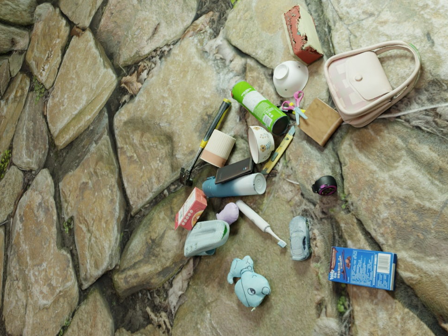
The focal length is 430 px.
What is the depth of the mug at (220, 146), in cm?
140.7
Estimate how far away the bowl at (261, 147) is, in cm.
127.9
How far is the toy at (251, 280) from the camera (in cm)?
120.9
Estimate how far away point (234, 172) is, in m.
1.303
